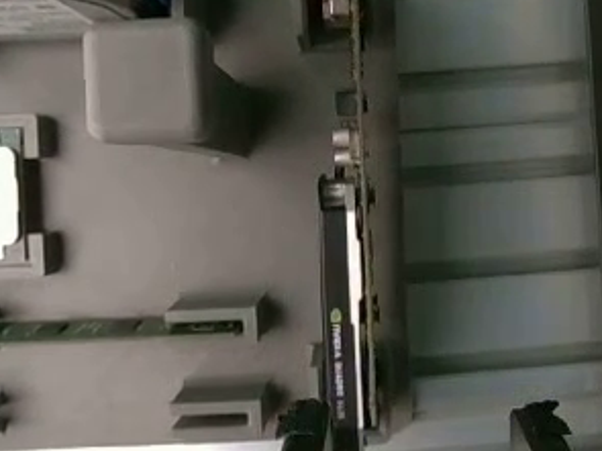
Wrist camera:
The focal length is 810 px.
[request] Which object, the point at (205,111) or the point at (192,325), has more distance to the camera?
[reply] the point at (192,325)
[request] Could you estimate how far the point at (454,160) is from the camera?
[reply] 13 inches
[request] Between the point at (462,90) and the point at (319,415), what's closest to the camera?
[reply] the point at (319,415)
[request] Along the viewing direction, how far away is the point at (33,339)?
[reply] 13 inches
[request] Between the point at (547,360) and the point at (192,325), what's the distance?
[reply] 6 inches
